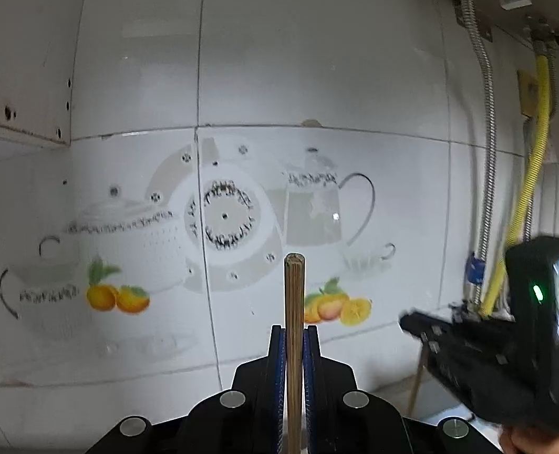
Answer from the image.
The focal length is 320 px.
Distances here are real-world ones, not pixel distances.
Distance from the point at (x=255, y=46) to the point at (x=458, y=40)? 32 centimetres.
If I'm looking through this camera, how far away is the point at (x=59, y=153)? 24 centimetres.
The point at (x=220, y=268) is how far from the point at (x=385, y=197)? 21 centimetres.
